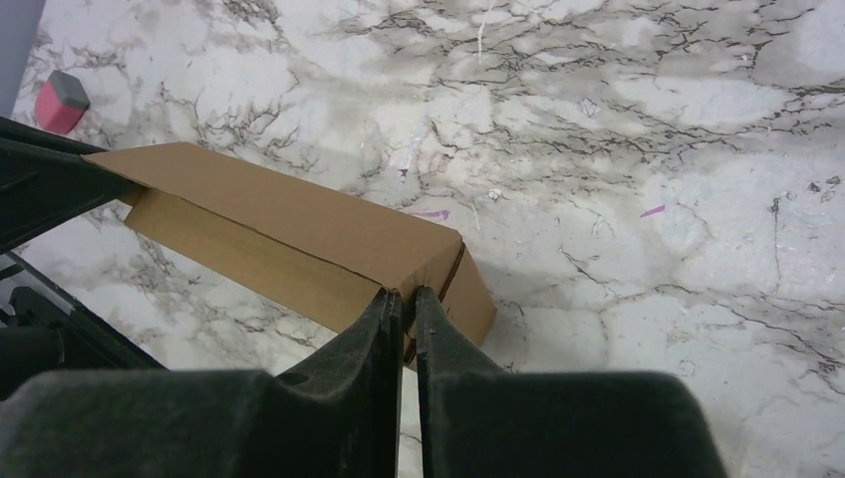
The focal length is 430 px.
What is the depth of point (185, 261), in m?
0.352
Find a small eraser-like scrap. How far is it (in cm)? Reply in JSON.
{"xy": [63, 102], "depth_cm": 41.3}
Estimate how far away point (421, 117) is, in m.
0.275
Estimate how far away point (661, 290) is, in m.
0.212
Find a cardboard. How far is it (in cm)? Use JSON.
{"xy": [309, 244], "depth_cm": 15.6}
